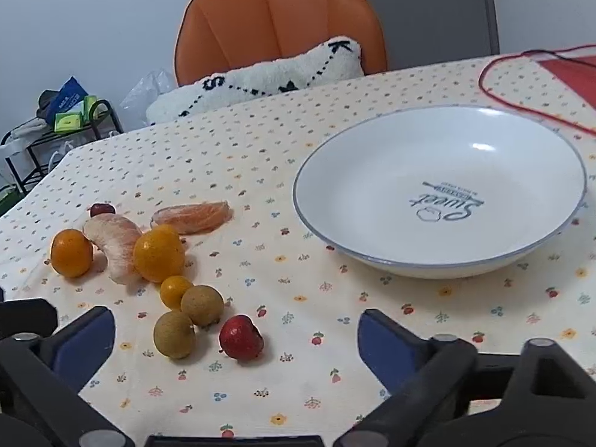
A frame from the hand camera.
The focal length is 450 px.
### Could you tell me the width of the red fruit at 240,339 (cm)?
2.2 cm.

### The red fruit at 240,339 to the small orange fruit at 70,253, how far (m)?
0.190 m.

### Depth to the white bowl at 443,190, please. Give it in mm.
316 mm.

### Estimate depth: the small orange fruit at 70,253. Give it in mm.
361 mm.

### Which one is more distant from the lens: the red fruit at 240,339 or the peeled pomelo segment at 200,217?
The peeled pomelo segment.

